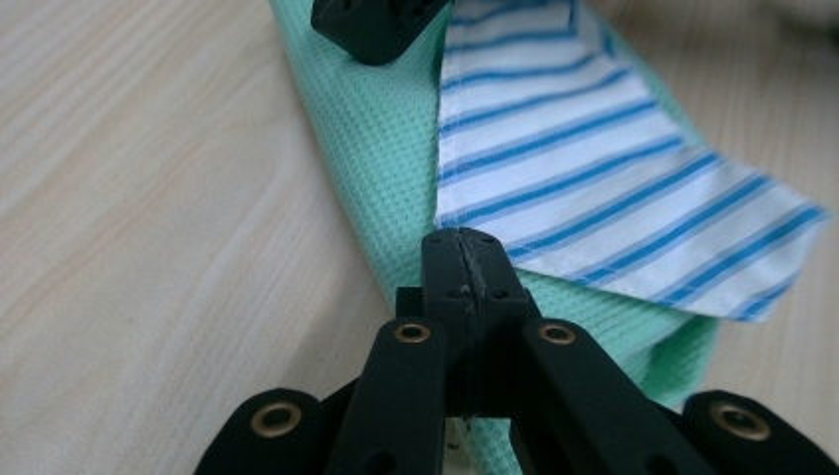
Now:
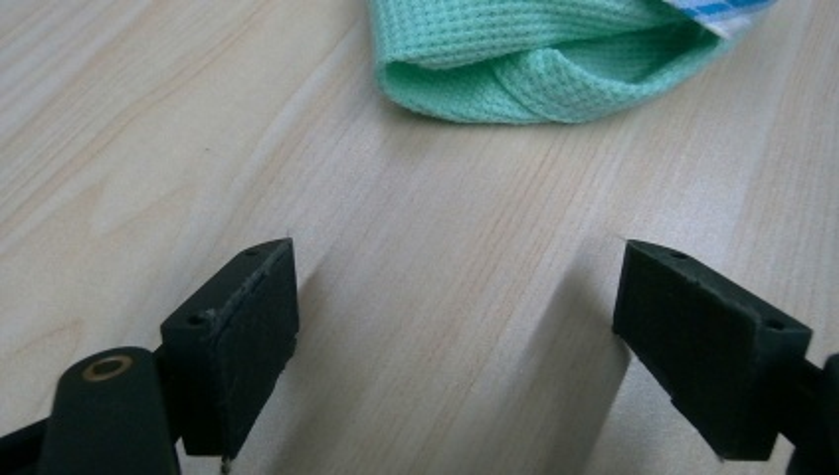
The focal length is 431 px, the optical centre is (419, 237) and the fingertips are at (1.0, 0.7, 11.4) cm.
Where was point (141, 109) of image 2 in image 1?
[56, 281]
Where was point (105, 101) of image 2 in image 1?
[15, 274]
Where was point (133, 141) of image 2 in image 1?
[49, 317]
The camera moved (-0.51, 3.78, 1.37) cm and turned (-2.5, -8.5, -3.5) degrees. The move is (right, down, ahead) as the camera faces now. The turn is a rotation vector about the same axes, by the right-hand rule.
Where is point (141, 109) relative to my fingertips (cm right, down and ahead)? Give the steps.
In image 1: (56, 281)
Lens distortion: small
Without the rotation = (56, 281) rotated by (2.5, 8.5, 3.5) degrees = (153, 240)
Parallax in y = 240 − 109 = 131 px
Pixels from centre = 240 − 237 = 3 px
Depth = (focal length × move down − pixels from centre × move ahead) / parallax = (431 × 3.78 − 3 × 1.37) / 131 = (1629.18 − 4.11) / 131 = 1625.07 / 131 = 12.4 cm
Right of the camera = (x − centre x) × depth / focal length = (141 − 419) × 12.4 / 431 = -8.0 cm
Down from the camera = (y − centre y) × depth / focal length = (109 − 237) × 12.4 / 431 = -3.7 cm
From the fingertips = (right, down, depth) − fingertips = (-8.0, -3.7, 12.4) − (1.0, 0.7, 11.4) = (-9.0, -4.4, 1.0) cm
Would closing now pinch that exact spot? no
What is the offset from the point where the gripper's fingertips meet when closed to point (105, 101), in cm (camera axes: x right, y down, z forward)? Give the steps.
In image 1: (15, 274)
Lens distortion: small
Without the rotation = (15, 274) rotated by (2.5, 8.5, 3.5) degrees = (121, 232)
Parallax in y = 232 − 101 = 131 px
Pixels from centre = 232 − 237 = -5 px
Depth = (focal length × move down − pixels from centre × move ahead) / parallax = (431 × 3.78 − (-5) × 1.37) / 131 = (1629.18 − (-6.85)) / 131 = 1636.03 / 131 = 12.5 cm
Right of the camera = (x − centre x) × depth / focal length = (105 − 419) × 12.5 / 431 = -9.1 cm
Down from the camera = (y − centre y) × depth / focal length = (101 − 237) × 12.5 / 431 = -3.9 cm
From the fingertips = (right, down, depth) − fingertips = (-9.1, -3.9, 12.5) − (1.0, 0.7, 11.4) = (-10.1, -4.6, 1.1) cm
Would closing now pinch that exact spot? no
